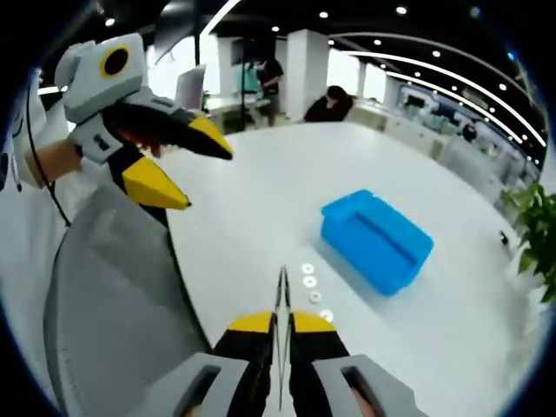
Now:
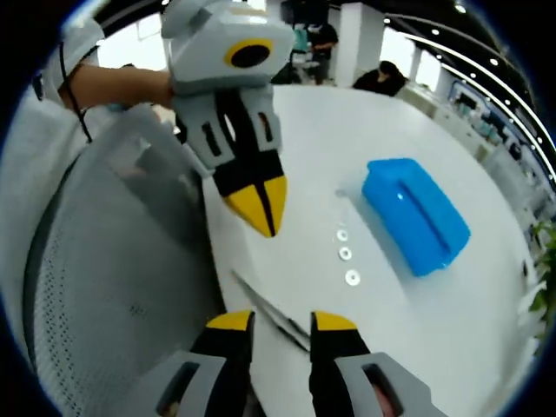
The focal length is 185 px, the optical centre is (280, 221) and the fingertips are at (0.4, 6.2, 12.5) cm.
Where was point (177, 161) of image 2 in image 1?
[147, 226]
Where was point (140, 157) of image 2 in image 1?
[112, 223]
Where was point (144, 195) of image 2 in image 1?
[124, 265]
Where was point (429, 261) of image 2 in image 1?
[397, 279]
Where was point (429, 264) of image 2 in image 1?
[398, 282]
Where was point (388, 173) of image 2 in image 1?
[343, 211]
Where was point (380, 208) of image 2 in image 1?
[339, 246]
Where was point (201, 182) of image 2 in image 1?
[170, 244]
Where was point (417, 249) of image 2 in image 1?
[381, 275]
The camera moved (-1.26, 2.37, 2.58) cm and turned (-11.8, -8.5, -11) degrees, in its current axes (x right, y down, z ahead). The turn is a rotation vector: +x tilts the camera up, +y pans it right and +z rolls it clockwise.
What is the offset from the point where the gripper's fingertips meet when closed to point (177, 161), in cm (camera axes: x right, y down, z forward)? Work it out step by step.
In image 1: (147, 226)
Lens distortion: too large to triangulate
Depth by eye ≈ 25.5 cm
Right of the camera ≈ -16.6 cm
Down from the camera ≈ -9.9 cm
From the fingertips = (right, down, depth) - fingertips = (-16.6, -9.9, 25.5) - (0.4, 6.2, 12.5) = (-17.0, -16.1, 13.0) cm
Between the fingers? no
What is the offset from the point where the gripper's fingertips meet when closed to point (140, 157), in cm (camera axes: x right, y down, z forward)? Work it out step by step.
In image 1: (112, 223)
Lens distortion: too large to triangulate
Depth by eye ≈ 18.4 cm
Right of the camera ≈ -18.7 cm
Down from the camera ≈ -8.6 cm
From the fingertips = (right, down, depth) - fingertips = (-18.7, -8.6, 18.4) - (0.4, 6.2, 12.5) = (-19.1, -14.8, 5.9) cm
Between the fingers? no
